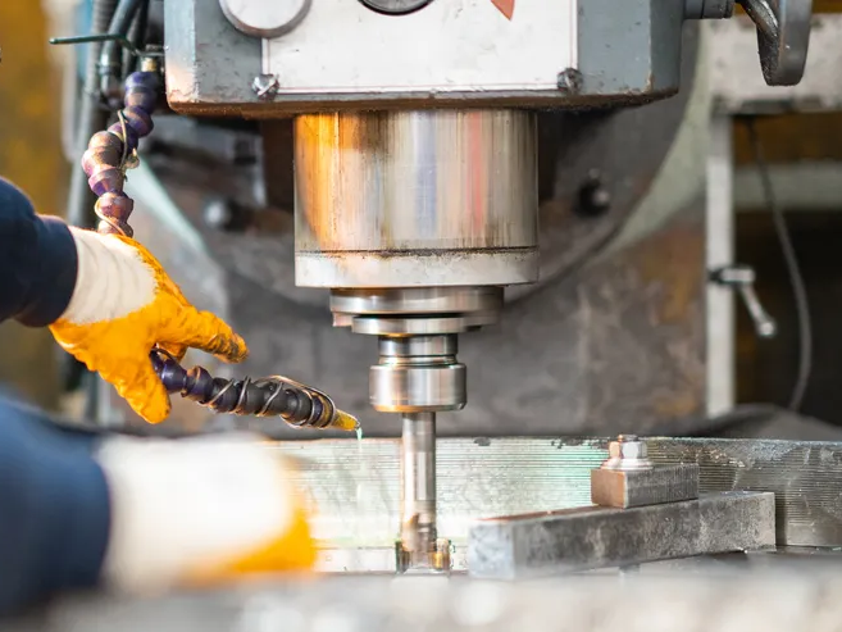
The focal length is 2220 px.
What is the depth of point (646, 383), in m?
2.708
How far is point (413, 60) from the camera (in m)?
1.978
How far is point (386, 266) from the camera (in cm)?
205.2
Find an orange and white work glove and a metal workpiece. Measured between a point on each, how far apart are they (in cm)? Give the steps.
Orange and white work glove: pixel (201, 514), depth ≈ 156.1 cm
Metal workpiece: pixel (620, 536), depth ≈ 203.5 cm
Gap across the image ≈ 39.1 cm
Depth gap = 203.5 - 156.1 = 47.4 cm
Straight-line distance = √(gap across the image² + depth gap²) = √(39.1² + 47.4²) = 61.4 cm
